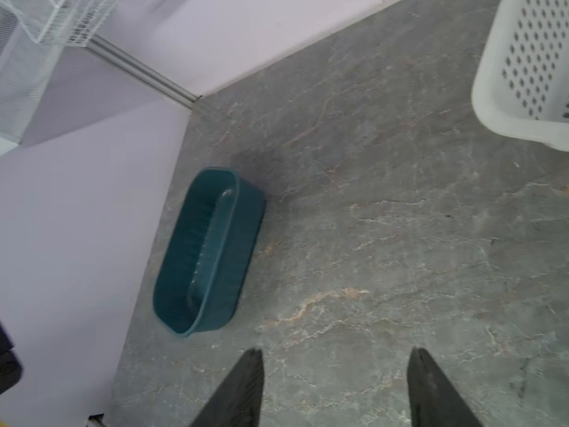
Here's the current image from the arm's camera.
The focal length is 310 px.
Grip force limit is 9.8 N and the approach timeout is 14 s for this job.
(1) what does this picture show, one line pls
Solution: A wrist camera view of a grey veined surface with a couple of plastic containers on it and two dark gripper fingertips at the bottom.
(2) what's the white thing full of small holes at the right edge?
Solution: It looks like a white perforated plastic basket, only partly in view.
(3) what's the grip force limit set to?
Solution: The grip force limit is 9.8 N.
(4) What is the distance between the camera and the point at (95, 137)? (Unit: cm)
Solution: The point at (95, 137) sits 77.3 cm from the camera.
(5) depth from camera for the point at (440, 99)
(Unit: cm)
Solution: By my estimate, the point at (440, 99) is 34.2 cm from the camera.
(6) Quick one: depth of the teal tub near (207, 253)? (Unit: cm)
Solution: The teal tub near (207, 253) sits 60.5 cm from the camera.
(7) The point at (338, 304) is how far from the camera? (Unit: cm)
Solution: The point at (338, 304) lies at roughly 37.4 cm from the camera.
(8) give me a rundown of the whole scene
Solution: The camera looks down at a grey stone-patterned surface with pale walls along the upper and left sides. An open container sits near the left wall, a perforated white basket is cut off at the right, and white mesh is visible at the top left. Two dark gripper fingers poke in from the bottom.
